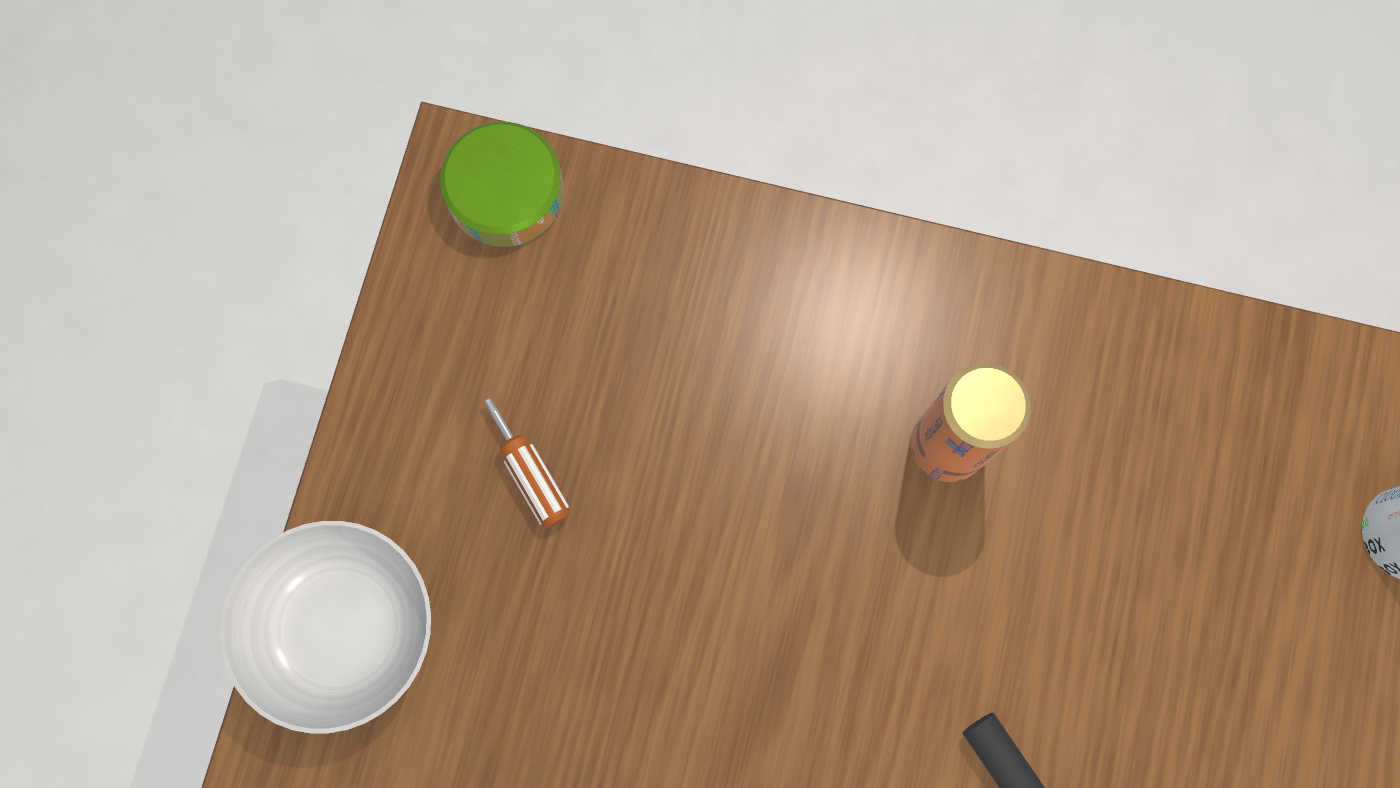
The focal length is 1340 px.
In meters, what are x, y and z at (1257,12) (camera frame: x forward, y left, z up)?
(1.726, -0.716, 0.490)

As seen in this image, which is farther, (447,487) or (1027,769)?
(447,487)

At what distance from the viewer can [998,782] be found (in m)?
0.87

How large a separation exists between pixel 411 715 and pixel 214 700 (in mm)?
735

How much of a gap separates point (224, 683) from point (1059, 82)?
1.24 meters

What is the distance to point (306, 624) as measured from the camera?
35.68 inches

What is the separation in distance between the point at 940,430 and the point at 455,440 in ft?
1.10

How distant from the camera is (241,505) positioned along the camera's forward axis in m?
1.58

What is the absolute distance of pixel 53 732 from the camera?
151.7cm

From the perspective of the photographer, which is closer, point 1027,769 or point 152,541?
point 1027,769

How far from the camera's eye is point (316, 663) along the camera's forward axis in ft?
2.95

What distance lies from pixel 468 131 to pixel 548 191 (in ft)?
0.25

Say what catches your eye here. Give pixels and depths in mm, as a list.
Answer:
- bowl (325, 627): 906 mm

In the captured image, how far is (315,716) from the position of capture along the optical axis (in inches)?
34.45

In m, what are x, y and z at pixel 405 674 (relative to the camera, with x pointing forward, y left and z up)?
(0.879, 0.193, -0.183)

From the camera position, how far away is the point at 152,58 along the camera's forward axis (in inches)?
67.04

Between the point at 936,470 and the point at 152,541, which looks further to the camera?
the point at 152,541

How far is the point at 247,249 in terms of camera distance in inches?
64.82
